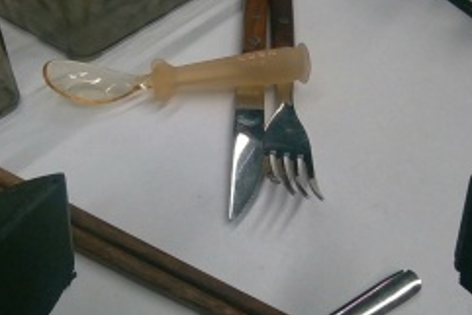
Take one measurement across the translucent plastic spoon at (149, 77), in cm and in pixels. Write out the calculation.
Actual size ≈ 12.8 cm
Endpoints: (48, 85), (308, 67)
Size in the image = √((308 - 48)² + (85 - 67)²) = 261 px
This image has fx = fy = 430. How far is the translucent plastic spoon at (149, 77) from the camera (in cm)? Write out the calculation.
Distance = focal length × actual size / size in the image = 430 × 12.8 / 261 = 21.1 cm
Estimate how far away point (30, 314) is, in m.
0.08
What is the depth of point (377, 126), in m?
0.22
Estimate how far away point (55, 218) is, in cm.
8.4
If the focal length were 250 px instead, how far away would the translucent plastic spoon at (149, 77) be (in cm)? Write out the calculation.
Distance = focal length × actual size / size in the image = 250 × 12.8 / 261 = 12.3 cm
